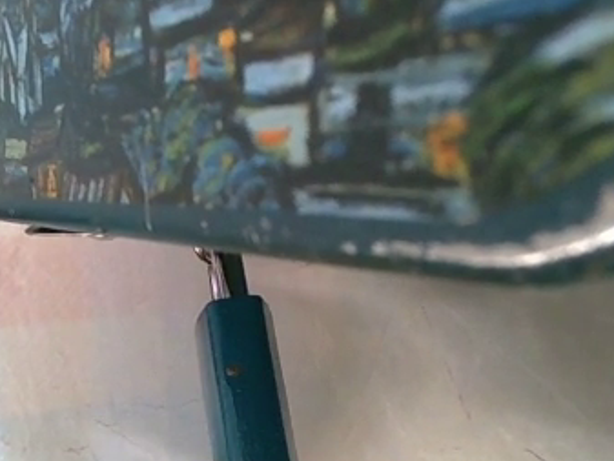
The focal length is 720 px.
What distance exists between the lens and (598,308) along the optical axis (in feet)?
0.349

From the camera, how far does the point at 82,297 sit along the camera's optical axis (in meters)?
0.271

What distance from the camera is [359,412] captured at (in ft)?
0.482

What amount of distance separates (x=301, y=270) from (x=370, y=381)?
0.105ft

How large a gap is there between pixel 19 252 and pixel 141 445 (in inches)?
5.74

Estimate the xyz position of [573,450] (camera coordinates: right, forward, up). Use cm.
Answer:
(4.1, 10.9, -3.4)

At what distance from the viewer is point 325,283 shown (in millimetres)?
156

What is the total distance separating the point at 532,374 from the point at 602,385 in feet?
0.039

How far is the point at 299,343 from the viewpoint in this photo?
0.536ft

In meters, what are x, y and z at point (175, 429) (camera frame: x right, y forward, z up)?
(-0.040, 0.214, -0.061)

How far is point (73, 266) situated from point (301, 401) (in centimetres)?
15.1

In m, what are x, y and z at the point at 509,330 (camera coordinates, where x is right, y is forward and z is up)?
(0.033, 0.118, -0.017)

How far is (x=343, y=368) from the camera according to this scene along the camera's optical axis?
151 mm

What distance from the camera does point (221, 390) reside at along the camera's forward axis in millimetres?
93

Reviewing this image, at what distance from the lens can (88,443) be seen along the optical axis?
0.274 m

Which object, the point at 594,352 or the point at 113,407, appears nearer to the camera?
the point at 594,352

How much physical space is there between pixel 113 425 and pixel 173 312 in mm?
69

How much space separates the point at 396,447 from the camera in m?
0.139

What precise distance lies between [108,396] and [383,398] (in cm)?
14.6
